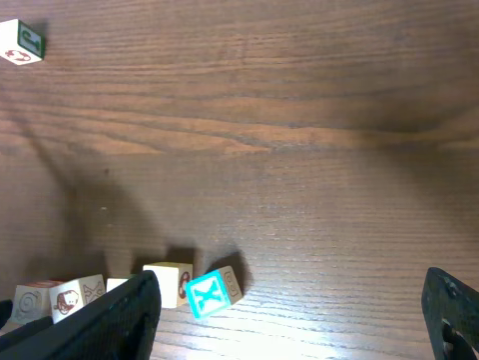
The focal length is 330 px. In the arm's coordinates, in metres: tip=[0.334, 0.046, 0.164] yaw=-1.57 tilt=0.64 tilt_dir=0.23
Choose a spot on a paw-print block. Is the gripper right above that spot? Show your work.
Paw-print block: at (214, 291)
Spot straight below the gripper: (322, 262)
Gap right in the picture ≈ -0.079 m
Gap up in the picture ≈ -0.020 m
Picture right, in the arm's axes = (cos(yaw), sin(yaw)) = (cos(-1.57), sin(-1.57)) = (0.001, -1.000)
Picture up, in the arm's axes = (-sin(yaw), cos(yaw)) = (1.000, 0.001)
Move = gap right · picture right + gap up · picture up = -0.079 · (0.001, -1.000) + (-0.020) · (1.000, 0.001) = (-0.020, 0.079) m
New position = tip + move = (0.334, 0.046) + (-0.020, 0.079) = (0.314, 0.125) m
Distance to move = √((-0.020)² + 0.079²) = 0.081 m
Lined up (within 0.02 m)? 0.081 ≥ 0.02, so no
